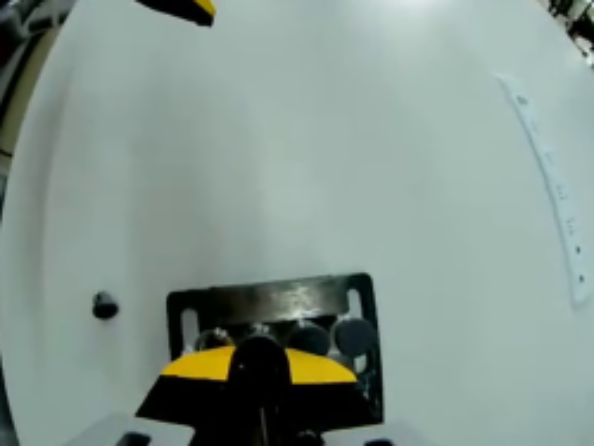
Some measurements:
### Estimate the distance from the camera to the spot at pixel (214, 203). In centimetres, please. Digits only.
20

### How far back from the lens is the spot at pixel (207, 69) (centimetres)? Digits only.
24

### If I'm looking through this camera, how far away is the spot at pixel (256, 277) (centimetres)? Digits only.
19

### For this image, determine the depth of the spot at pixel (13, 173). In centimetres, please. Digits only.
19

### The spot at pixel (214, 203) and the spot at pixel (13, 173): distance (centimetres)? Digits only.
21

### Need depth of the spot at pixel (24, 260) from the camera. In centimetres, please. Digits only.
17

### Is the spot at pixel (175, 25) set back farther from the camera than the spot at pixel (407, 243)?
yes

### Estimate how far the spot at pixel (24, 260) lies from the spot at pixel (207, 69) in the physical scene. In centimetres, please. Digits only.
24

